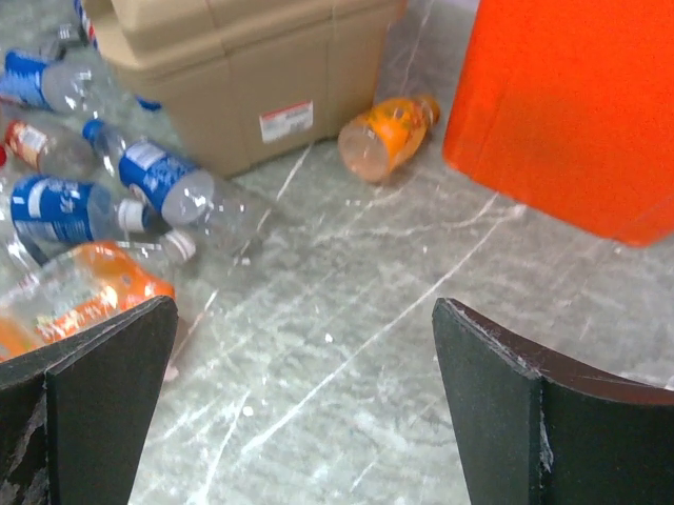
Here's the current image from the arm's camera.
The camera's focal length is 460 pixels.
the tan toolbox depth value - 36 cm
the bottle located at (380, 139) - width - 6 cm
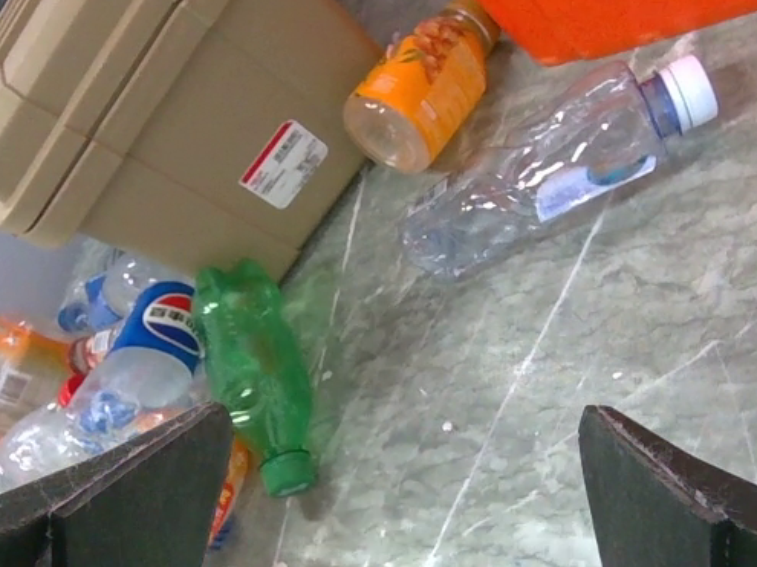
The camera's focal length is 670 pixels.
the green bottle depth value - 40 cm
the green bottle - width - 6 cm
